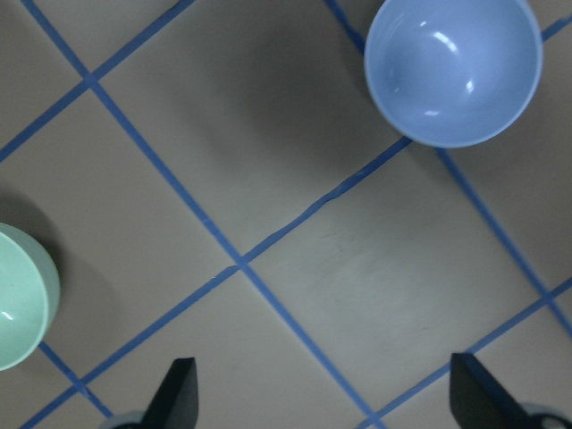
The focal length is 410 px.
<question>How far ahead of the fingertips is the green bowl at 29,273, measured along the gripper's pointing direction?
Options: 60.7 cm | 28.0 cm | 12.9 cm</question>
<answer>28.0 cm</answer>
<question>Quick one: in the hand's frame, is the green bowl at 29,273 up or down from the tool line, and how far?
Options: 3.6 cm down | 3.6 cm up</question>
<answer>3.6 cm down</answer>
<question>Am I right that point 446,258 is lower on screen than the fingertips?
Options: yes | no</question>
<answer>no</answer>
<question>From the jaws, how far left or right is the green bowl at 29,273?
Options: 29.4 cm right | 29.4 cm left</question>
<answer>29.4 cm left</answer>
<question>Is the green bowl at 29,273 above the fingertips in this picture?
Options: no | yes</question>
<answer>yes</answer>
